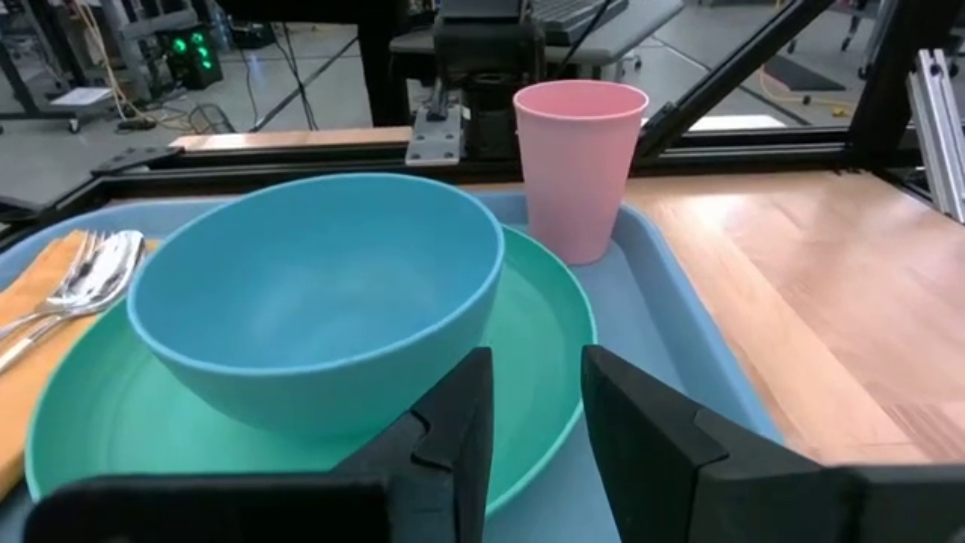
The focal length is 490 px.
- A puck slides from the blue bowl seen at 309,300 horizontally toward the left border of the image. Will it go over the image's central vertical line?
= no
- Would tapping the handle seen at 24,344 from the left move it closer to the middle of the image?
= yes
